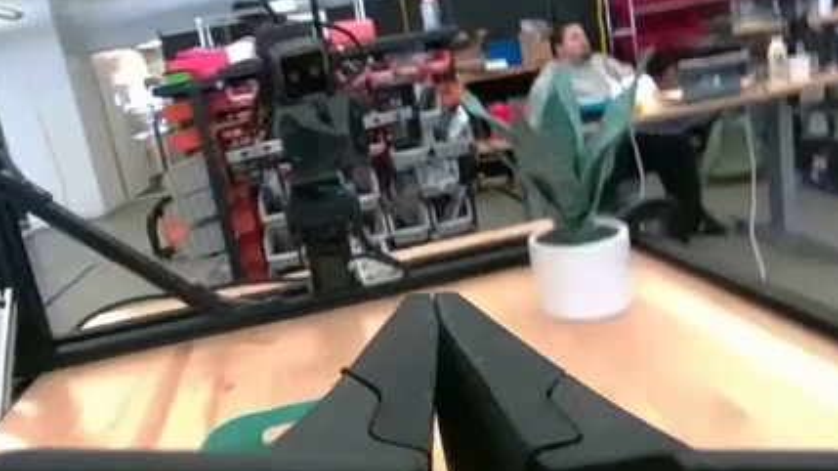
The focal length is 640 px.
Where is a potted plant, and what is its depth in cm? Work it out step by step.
Position in the image: (563, 161)
Endpoints: (551, 92), (582, 319)
Size in the image = sqrt((582 - 551)^2 + (319 - 92)^2) = 229 px
True size: about 21.5 cm
Depth = focal length * true size / size in the image = 640 * 21.5 / 229 = 60.1 cm
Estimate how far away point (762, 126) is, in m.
2.90
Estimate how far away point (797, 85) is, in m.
2.37
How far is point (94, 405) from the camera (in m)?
0.62
